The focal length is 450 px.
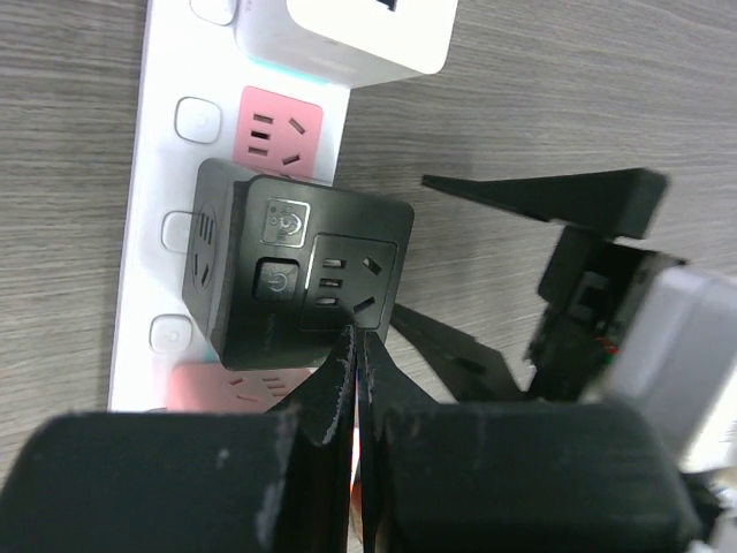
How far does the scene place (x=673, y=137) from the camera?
0.37 metres

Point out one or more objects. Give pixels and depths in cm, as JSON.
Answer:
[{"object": "black plug", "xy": [288, 271], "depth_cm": 13.3}, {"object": "bare pink outlet", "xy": [276, 128], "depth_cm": 17.8}, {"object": "white plug", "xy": [369, 35], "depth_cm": 12.9}, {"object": "table", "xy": [69, 69], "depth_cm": 16.4}]

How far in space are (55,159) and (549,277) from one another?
0.22 metres

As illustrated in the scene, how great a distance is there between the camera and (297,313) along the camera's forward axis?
14.0 centimetres

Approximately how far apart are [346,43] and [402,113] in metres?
0.11

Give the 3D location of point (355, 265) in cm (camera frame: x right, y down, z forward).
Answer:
(-0.5, -0.4, 14.5)

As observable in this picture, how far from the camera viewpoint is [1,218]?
0.17 meters

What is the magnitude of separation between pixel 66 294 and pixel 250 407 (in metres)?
0.09

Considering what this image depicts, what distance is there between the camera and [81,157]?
0.17m

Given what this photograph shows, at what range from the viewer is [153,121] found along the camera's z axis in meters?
0.16

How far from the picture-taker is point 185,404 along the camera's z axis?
0.17 meters

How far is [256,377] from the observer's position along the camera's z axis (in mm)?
186

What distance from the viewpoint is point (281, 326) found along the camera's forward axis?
0.453ft

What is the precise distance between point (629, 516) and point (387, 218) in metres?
0.12

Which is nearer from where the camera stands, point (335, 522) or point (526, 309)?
point (335, 522)

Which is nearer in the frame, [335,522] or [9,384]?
[335,522]

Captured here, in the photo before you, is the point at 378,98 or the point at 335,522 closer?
the point at 335,522

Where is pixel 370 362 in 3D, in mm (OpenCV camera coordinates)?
(0, 20, 107)
